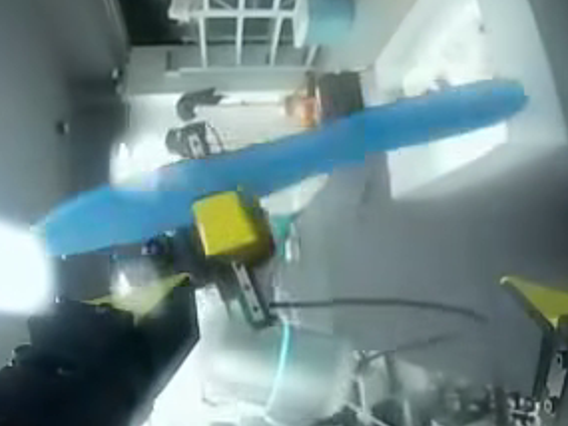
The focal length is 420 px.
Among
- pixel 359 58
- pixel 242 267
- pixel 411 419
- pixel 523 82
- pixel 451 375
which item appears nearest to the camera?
pixel 242 267

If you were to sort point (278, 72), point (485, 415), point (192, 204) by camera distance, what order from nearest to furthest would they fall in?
1. point (192, 204)
2. point (485, 415)
3. point (278, 72)

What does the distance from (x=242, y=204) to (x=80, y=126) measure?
531.5cm

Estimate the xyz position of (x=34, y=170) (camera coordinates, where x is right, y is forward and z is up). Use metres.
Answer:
(-2.653, 3.895, 0.311)

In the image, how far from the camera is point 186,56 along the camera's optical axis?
5041 mm

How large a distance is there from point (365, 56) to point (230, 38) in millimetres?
2251

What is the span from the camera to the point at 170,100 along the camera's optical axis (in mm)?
4973

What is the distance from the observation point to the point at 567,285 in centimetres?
44.9

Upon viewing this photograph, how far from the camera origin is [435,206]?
817mm

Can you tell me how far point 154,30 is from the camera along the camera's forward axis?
193.68 inches

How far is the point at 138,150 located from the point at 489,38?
4.888 m

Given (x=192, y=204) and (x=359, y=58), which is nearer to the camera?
(x=192, y=204)

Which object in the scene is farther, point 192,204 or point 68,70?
point 68,70

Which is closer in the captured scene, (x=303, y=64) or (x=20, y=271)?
(x=20, y=271)

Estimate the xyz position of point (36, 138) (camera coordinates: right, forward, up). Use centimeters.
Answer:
(-263.9, 386.0, 63.7)

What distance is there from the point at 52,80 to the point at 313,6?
2.947 m

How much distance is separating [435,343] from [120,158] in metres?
4.649

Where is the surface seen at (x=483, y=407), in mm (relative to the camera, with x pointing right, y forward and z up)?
(940, 1810, -1038)

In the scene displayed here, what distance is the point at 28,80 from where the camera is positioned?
136.09 inches

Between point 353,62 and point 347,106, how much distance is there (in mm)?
2250

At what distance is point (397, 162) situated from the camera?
775mm

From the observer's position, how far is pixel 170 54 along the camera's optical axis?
16.520 feet

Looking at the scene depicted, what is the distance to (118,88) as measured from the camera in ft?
16.177
